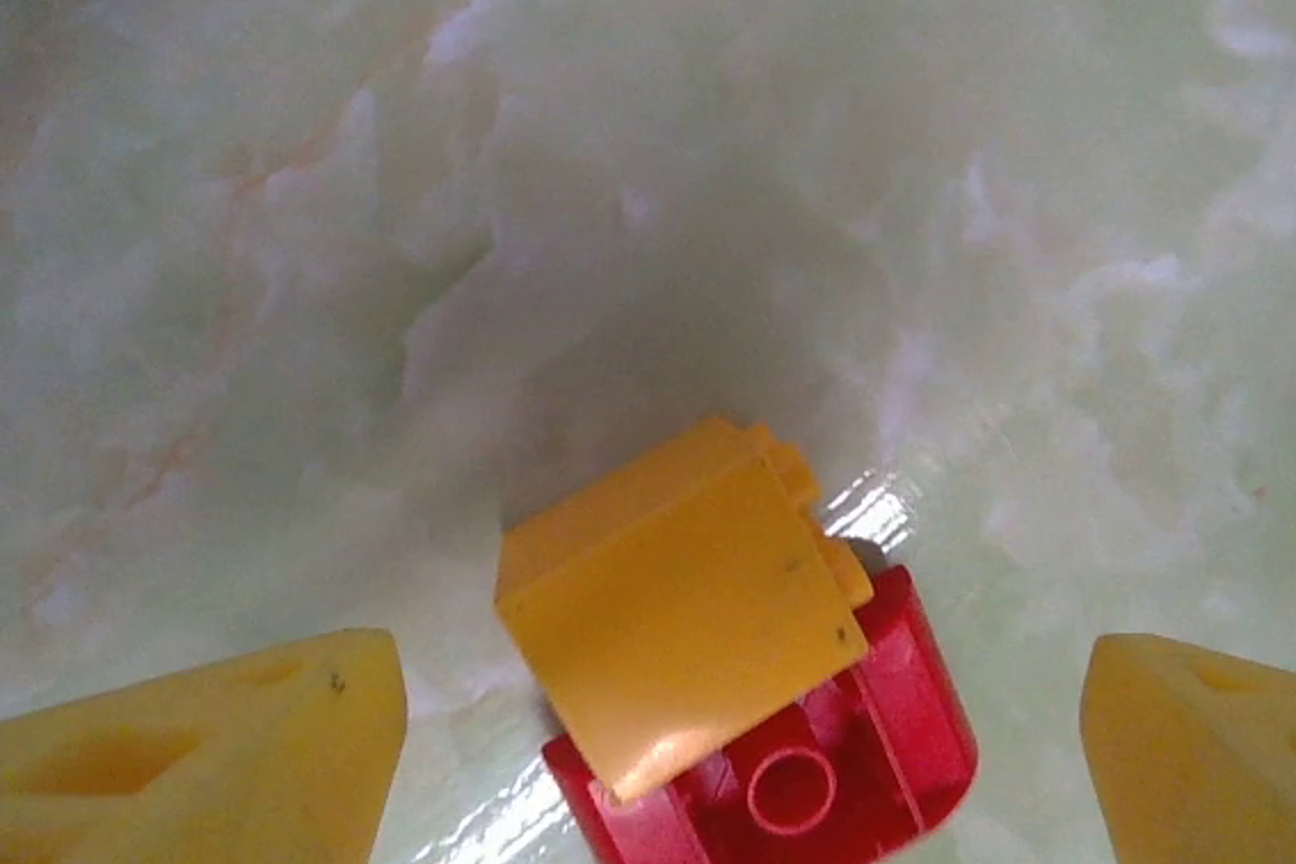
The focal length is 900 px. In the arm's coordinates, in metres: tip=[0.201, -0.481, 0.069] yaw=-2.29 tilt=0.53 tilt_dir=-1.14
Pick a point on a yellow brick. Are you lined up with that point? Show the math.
Yellow brick: at (682, 627)
Spot straight below the gripper: (710, 574)
Error right in the image ≈ -0.003 m
Error up in the image ≈ -0.007 m
Image right, in the arm's axes = (cos(yaw), sin(yaw)) = (cos(-2.29), sin(-2.29)) = (-0.659, -0.752)
Image up, in the arm's axes = (-sin(yaw), cos(yaw)) = (0.752, -0.659)
Move = error right × image right + error up × image up = -0.003 × (-0.659, -0.752) + (-0.007) × (0.752, -0.659) = (-0.003, 0.007) m
Goal = tip + move = (0.201, -0.481) + (-0.003, 0.007) = (0.198, -0.474) m
Distance to move = √((-0.003)² + 0.007²) = 0.008 m
Lined up (within 0.02 m)? 0.008 < 0.02, so yes
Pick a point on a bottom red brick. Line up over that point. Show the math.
Bottom red brick: at (798, 796)
Spot straight below the gripper: (710, 574)
Error right in the image ≈ 0.016 m
Error up in the image ≈ -0.036 m
Image right, in the arm's axes = (cos(yaw), sin(yaw)) = (cos(-2.29), sin(-2.29)) = (-0.659, -0.752)
Image up, in the arm's axes = (-sin(yaw), cos(yaw)) = (0.752, -0.659)
Move = error right × image right + error up × image up = 0.016 × (-0.659, -0.752) + (-0.036) × (0.752, -0.659) = (-0.038, 0.012) m
Goal = tip + move = (0.201, -0.481) + (-0.038, 0.012) = (0.163, -0.469) m
Distance to move = √((-0.038)² + 0.012²) = 0.040 m
Lined up already (within 0.02 m)? 0.040 ≥ 0.02, so no
